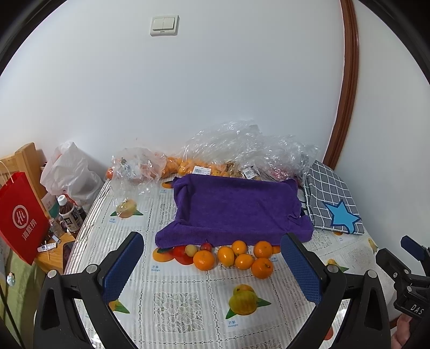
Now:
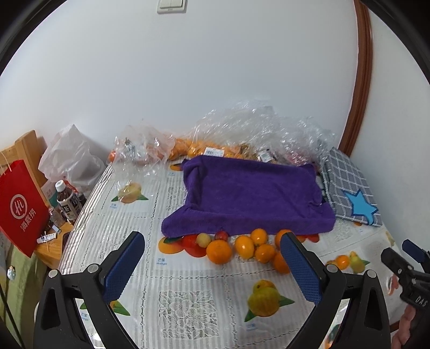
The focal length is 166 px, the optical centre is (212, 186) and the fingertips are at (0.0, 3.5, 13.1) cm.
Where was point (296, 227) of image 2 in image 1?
[274, 238]
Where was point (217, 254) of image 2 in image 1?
[202, 262]
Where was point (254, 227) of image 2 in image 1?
[234, 239]
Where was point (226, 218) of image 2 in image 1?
[210, 232]
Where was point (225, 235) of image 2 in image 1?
[209, 246]
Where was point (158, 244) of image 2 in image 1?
[153, 253]
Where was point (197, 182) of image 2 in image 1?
[186, 199]
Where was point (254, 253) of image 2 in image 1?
[234, 261]
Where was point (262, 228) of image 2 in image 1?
[242, 240]
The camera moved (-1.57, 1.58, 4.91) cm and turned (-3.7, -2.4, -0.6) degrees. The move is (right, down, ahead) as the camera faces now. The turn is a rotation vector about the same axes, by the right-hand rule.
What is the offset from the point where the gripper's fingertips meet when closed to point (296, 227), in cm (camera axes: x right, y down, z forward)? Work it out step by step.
In image 1: (274, 238)
Lens distortion: too large to triangulate
Depth ~ 28.9 cm
Right of the camera ~ 16.4 cm
Down from the camera ~ 8.0 cm
Offset = (right, down, depth) - fingertips = (16.4, 8.0, 28.9) - (0.0, 3.5, 13.1) = (16.4, 4.5, 15.8) cm
Would the fingertips close on that exact spot? no
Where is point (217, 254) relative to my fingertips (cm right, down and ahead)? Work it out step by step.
In image 1: (202, 262)
Lens distortion: small
With the camera's turn undone = (202, 262) rotated by (3.7, 2.4, 0.6) degrees = (208, 249)
Disparity in x = 208 - 217 = -9 px, too small to triangulate
Depth ~ 23.7 cm
Right of the camera ~ 0.8 cm
Down from the camera ~ 10.4 cm
Offset = (right, down, depth) - fingertips = (0.8, 10.4, 23.7) - (0.0, 3.5, 13.1) = (0.8, 6.9, 10.6) cm
Would the fingertips close on that exact spot? no
